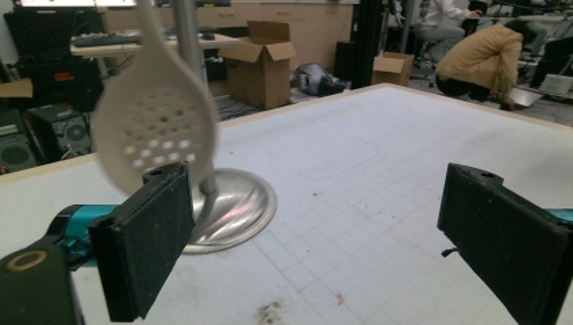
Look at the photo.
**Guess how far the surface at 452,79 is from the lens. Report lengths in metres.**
Approximately 2.60 m.

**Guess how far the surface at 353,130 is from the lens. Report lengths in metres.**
Approximately 0.51 m.

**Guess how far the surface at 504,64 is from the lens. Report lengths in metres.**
Approximately 2.37 m.

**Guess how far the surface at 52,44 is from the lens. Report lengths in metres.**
Approximately 2.16 m.

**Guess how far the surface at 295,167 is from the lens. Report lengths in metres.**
Approximately 0.40 m.

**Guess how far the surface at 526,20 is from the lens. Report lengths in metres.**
Approximately 3.37 m.

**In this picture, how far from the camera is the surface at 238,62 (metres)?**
Approximately 2.48 m.

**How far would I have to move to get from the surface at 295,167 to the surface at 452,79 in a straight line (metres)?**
Approximately 2.75 m.

